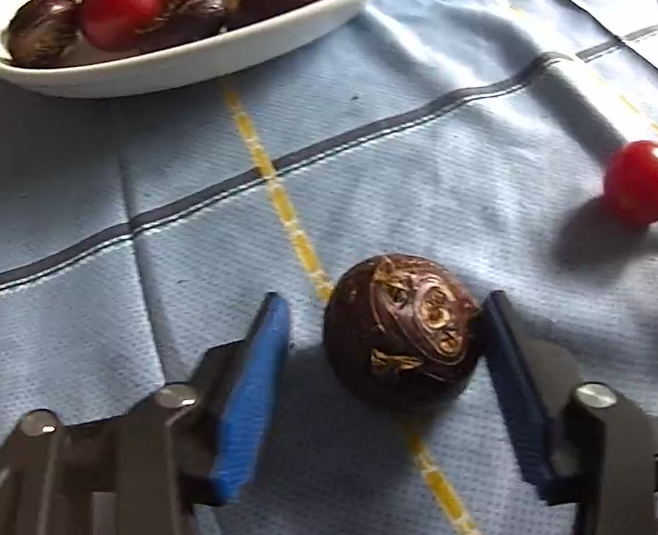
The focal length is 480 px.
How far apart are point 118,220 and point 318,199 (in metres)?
0.073

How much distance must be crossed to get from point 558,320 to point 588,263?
0.079 ft

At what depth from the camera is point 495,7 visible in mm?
214

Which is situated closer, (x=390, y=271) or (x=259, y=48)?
(x=390, y=271)

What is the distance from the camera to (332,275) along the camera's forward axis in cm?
14.6

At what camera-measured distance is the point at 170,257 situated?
15.3 centimetres

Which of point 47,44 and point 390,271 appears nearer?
point 390,271

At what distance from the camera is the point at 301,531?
0.109m

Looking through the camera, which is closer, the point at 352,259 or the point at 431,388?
the point at 431,388

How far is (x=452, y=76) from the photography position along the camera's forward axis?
0.612 ft

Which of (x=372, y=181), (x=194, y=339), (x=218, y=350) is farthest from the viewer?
(x=372, y=181)

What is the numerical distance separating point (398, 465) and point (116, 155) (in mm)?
153

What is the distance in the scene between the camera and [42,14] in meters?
0.166

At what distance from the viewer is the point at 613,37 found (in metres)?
0.197

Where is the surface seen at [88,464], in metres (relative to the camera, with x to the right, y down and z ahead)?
(-0.043, 0.036, 0.073)

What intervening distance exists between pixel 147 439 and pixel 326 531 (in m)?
0.060

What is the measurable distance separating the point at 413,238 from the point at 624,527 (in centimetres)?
11.2

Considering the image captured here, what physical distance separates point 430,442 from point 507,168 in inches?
3.90

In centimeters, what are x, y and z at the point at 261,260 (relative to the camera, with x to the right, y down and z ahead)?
(-2.1, -0.2, 15.0)

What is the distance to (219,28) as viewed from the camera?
16.8cm

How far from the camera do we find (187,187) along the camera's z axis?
16.7cm

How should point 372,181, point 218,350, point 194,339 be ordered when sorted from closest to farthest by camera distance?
point 218,350 → point 194,339 → point 372,181

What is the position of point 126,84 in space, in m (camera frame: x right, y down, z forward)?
(-0.077, -0.064, 0.158)
